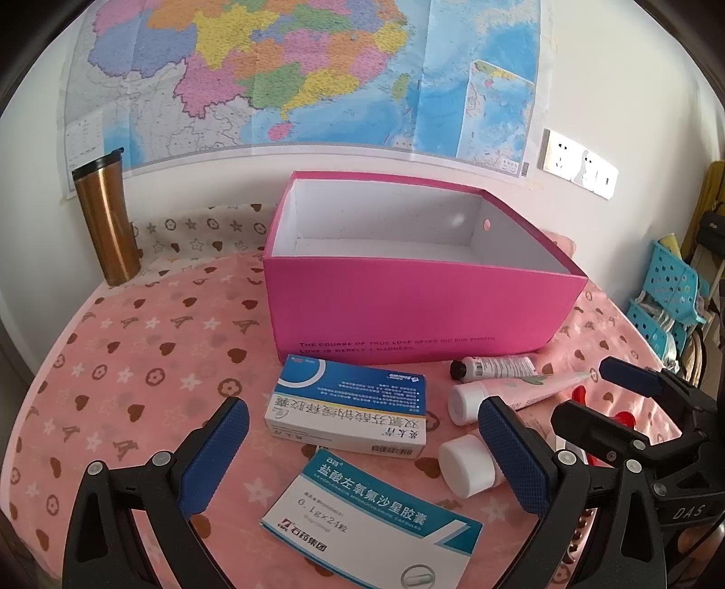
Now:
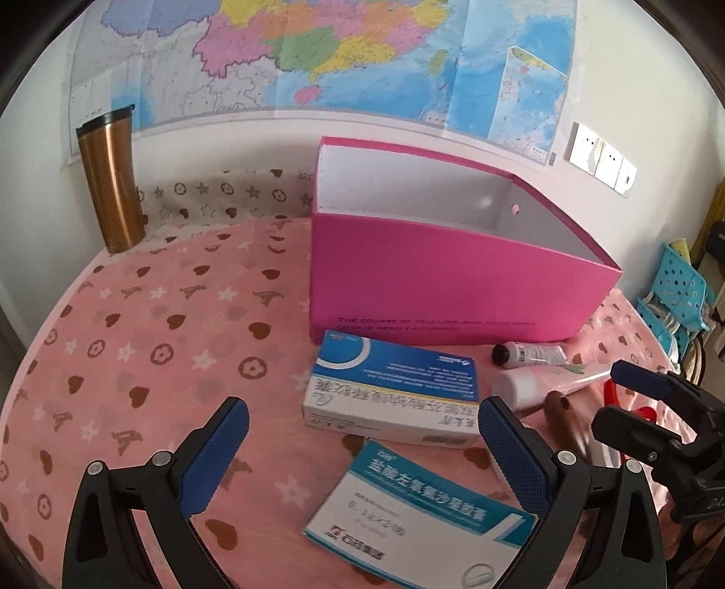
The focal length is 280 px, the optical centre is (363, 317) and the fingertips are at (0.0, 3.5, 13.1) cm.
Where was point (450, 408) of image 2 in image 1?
[394, 421]
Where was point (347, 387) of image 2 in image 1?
[301, 403]
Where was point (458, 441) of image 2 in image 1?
[406, 452]
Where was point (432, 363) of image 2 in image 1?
[382, 380]
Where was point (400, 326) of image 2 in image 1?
[356, 348]
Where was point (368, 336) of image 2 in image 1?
[325, 358]
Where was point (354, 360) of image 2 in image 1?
[310, 379]
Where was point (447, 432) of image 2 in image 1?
[392, 443]
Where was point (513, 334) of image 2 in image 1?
[473, 349]
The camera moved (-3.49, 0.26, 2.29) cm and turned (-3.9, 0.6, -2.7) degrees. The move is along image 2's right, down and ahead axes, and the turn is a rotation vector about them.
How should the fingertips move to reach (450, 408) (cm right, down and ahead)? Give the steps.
Match in image 1: (394, 421)
Lens distortion: small
Corrected for the turn = (394, 421) rotated by (3.9, -0.6, 2.7) degrees = (386, 401)
Disparity in x = 386 − 450 = -64 px
Pixels from centre = 386 − 363 = 23 px
Depth = (focal length × move right − pixels from centre × move ahead) / disparity = (280 × (-3.49) − 23 × 2.29) / (-64) = (-977.2 − 52.67) / (-64) = -1029.87 / (-64) = 16.1 cm
Right of the camera ≈ 5.4 cm
Down from the camera ≈ 5.6 cm
From the fingertips = (right, down, depth) − fingertips = (5.4, 5.6, 16.1) − (0.0, 3.5, 13.1) = (5.4, 2.1, 3.0) cm
If I closed now, would that point be between the fingertips? no
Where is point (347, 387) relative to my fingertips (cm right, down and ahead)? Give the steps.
Match in image 1: (301, 403)
Lens distortion: small
Corrected for the turn = (301, 403) rotated by (3.9, -0.6, 2.7) degrees = (296, 380)
Disparity in x = 296 − 347 = -51 px
Pixels from centre = 296 − 363 = -67 px
Depth = (focal length × move right − pixels from centre × move ahead) / disparity = (280 × (-3.49) − (-67) × 2.29) / (-51) = (-977.2 − (-153.43)) / (-51) = -823.77 / (-51) = 16.2 cm
Right of the camera = (x − centre x) × depth / focal length = (347 − 363) × 16.2 / 280 = -0.9 cm
Down from the camera = (y − centre y) × depth / focal length = (387 − 317) × 16.2 / 280 = 4.0 cm
From the fingertips = (right, down, depth) − fingertips = (-0.9, 4.0, 16.2) − (0.0, 3.5, 13.1) = (-0.9, 0.5, 3.1) cm
If I closed now, would that point be between the fingertips? no
